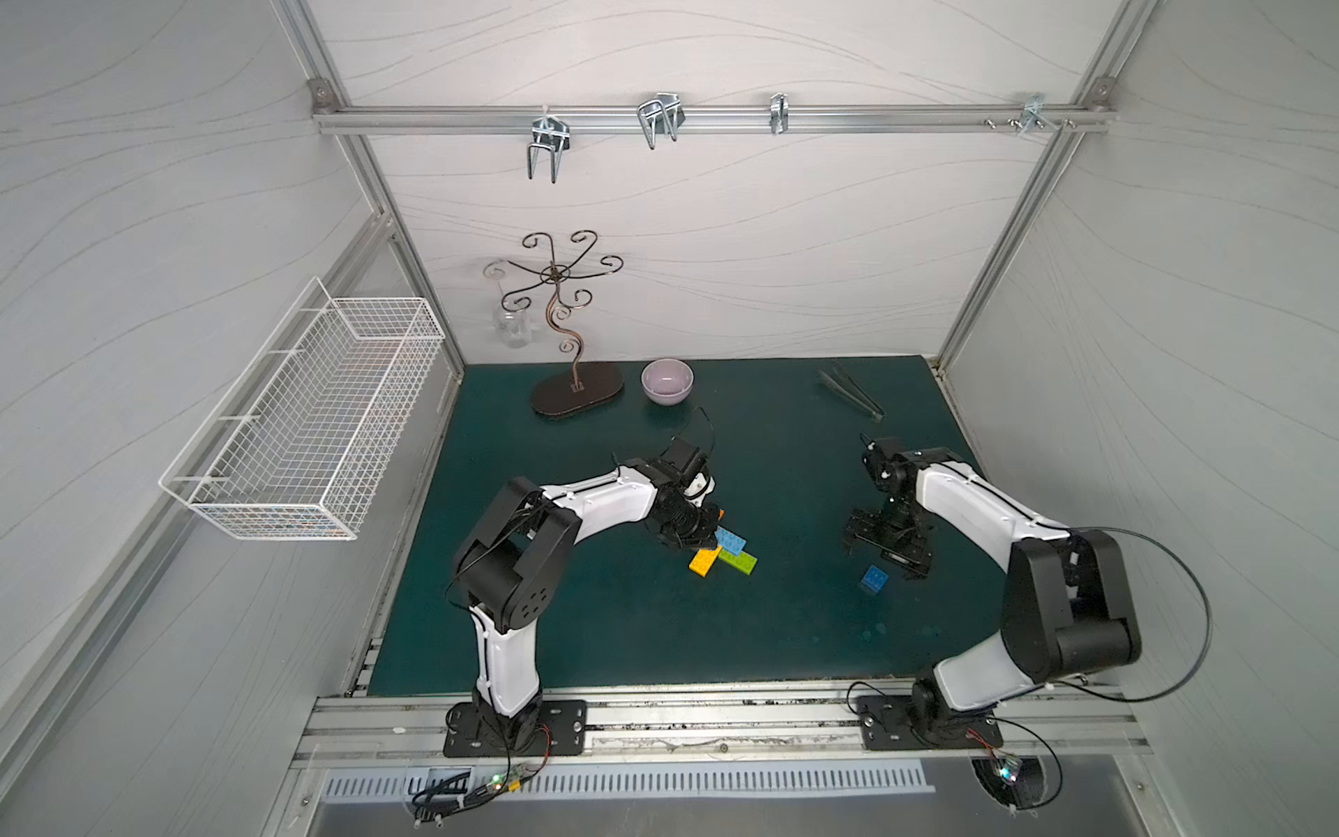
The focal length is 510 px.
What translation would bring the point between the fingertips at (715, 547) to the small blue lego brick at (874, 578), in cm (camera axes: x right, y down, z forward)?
27.5, 4.8, -2.3
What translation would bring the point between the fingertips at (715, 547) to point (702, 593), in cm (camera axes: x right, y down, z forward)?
-2.4, 7.6, -2.0
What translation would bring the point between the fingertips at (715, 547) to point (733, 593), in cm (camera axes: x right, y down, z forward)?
2.9, 7.7, -1.7
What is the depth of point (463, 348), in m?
1.226
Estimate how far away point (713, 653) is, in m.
0.820
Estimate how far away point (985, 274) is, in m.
1.063
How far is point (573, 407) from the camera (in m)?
1.130
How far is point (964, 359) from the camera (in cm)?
122.3
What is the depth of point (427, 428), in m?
1.157
